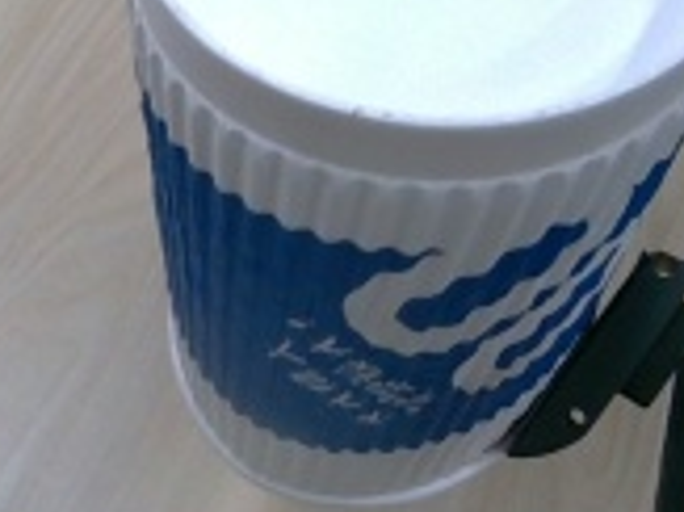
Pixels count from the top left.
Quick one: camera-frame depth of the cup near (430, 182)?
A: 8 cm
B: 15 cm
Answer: A
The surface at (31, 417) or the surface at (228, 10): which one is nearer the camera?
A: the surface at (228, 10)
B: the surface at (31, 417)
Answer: A
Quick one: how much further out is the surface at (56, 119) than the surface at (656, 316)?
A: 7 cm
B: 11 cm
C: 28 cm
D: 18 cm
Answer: D
